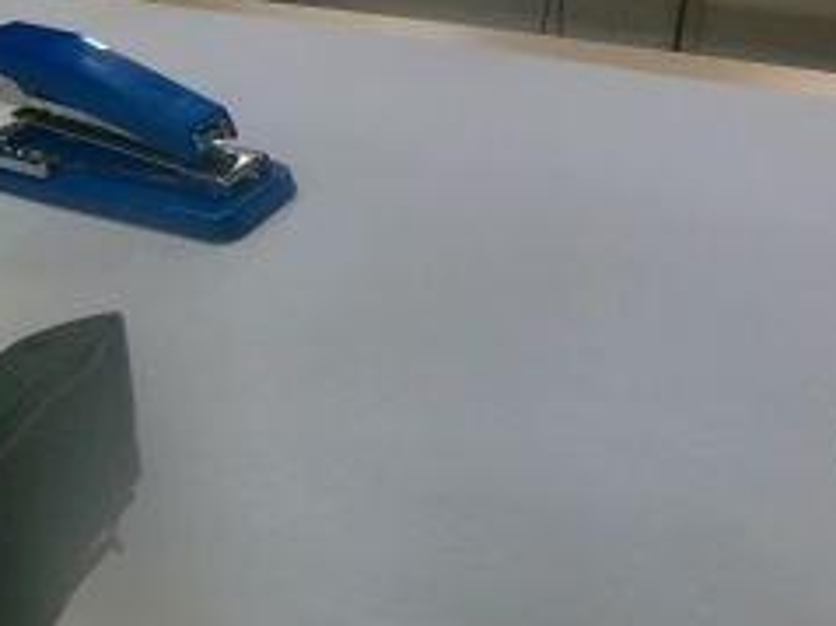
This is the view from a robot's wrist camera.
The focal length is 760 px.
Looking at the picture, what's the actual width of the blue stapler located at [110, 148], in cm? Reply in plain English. The blue stapler located at [110, 148] has a width of 5.7 cm.
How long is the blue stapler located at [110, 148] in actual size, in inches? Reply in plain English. Judging from the image, the blue stapler located at [110, 148] is about 4.6 in long.
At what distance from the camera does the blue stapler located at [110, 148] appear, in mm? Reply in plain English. Measured from the camera, the blue stapler located at [110, 148] is 292 mm away.
